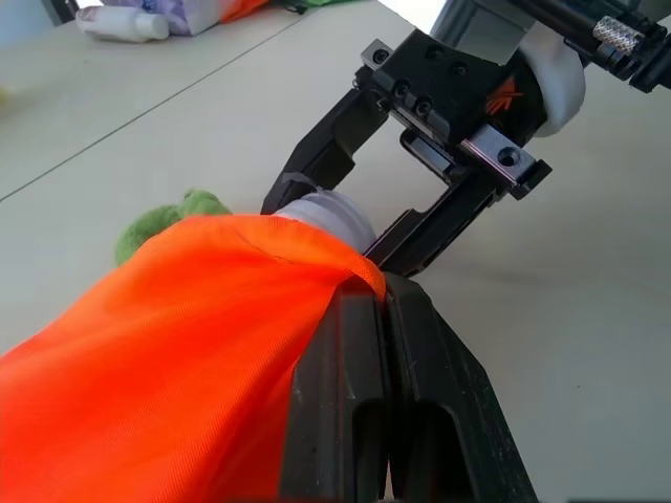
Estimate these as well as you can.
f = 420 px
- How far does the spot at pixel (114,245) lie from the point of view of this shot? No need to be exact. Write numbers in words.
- Twenty-two centimetres.
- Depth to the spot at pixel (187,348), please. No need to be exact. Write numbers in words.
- Eleven centimetres.
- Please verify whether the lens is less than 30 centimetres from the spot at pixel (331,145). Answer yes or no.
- Yes.
